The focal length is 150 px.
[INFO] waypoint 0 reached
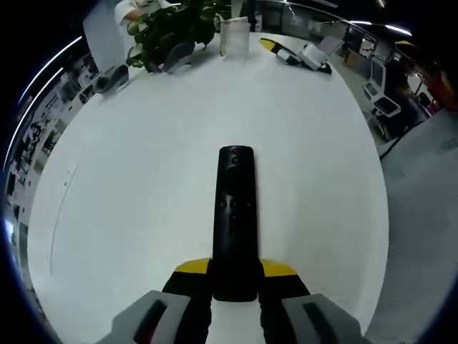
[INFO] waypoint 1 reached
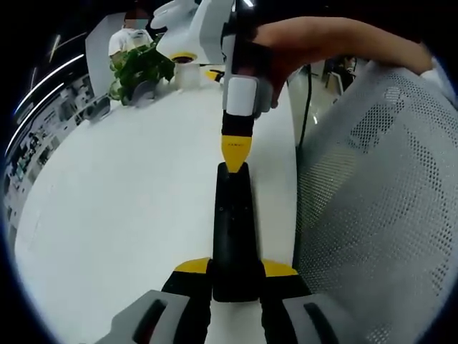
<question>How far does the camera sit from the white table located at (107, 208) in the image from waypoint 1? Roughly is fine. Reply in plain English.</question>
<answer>Somewhere near 147 mm.</answer>
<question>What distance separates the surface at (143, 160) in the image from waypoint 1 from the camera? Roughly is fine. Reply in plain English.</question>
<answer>Roughly 207 mm from the viewpoint.</answer>
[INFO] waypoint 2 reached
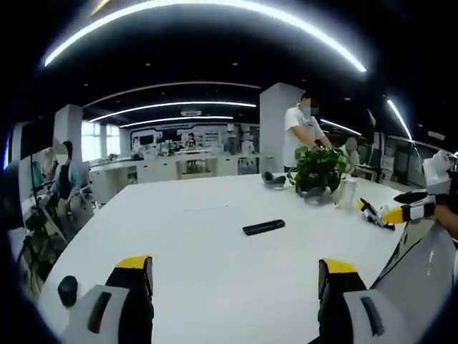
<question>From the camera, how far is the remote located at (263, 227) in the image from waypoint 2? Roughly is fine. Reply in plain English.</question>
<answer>Depth: 475 mm.</answer>
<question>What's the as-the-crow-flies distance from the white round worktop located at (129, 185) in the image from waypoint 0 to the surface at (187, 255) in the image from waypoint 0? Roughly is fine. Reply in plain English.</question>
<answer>Around 116 mm, point to point.</answer>
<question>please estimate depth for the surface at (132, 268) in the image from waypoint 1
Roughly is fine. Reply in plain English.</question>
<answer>I'd estimate 105 mm.</answer>
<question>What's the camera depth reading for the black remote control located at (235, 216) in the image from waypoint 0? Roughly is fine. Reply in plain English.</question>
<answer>Maybe 115 mm.</answer>
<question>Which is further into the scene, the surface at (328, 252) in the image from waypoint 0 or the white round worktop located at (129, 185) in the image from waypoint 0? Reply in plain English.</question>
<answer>It would be the white round worktop located at (129, 185) in the image from waypoint 0.</answer>
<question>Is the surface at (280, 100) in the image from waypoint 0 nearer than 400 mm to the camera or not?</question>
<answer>yes</answer>
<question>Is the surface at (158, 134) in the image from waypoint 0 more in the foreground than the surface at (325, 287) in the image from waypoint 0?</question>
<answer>no</answer>
